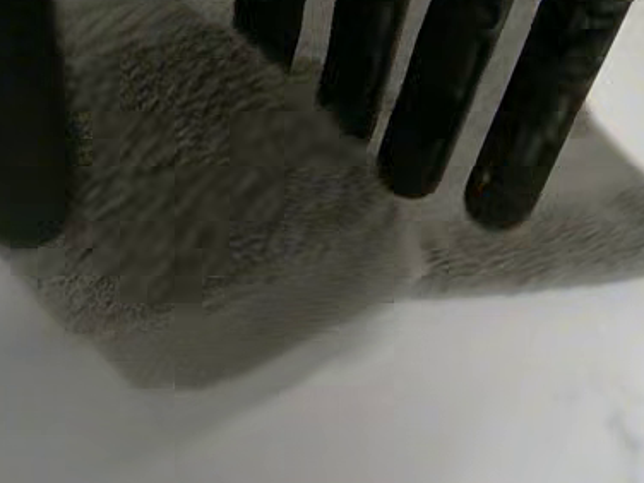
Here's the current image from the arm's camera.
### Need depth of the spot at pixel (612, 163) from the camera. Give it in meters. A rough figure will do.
0.30 meters from the camera.

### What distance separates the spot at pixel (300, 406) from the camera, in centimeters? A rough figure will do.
Around 19 centimeters.

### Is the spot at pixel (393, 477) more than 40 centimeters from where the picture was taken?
nope

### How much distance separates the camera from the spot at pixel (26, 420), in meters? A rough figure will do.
Maybe 0.15 meters.

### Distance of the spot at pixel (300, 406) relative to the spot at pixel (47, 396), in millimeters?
68 millimeters

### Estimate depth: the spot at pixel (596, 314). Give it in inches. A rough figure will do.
The camera is 11 inches from the spot at pixel (596, 314).

